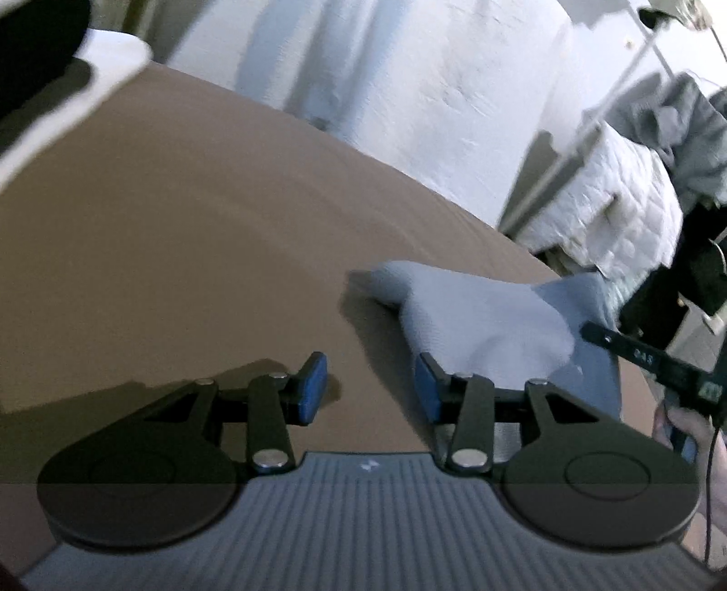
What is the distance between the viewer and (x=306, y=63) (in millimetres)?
497

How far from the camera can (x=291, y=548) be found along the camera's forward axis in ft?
0.131

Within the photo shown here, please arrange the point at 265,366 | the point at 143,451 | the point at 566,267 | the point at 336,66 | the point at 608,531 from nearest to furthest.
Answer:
the point at 608,531
the point at 143,451
the point at 265,366
the point at 336,66
the point at 566,267

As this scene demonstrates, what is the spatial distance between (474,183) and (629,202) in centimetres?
61.3

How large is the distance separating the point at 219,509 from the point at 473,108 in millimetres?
728

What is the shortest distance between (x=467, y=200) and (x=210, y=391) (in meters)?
0.717

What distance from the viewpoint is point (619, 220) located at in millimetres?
856

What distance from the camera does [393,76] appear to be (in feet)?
1.678

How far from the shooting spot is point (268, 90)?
529mm

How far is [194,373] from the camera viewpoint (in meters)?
0.163

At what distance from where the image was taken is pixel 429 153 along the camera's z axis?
63.1 cm

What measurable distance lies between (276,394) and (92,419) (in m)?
0.108

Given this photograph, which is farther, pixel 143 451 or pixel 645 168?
pixel 645 168

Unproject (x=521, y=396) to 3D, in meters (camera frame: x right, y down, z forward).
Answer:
(0.047, 0.030, 0.093)

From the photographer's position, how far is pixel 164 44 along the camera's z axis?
44.3 centimetres

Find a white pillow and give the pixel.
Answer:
(68, 91)

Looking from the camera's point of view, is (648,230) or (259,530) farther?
(648,230)

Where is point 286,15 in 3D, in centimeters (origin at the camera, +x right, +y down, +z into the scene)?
(-14.8, -51.5, 44.2)
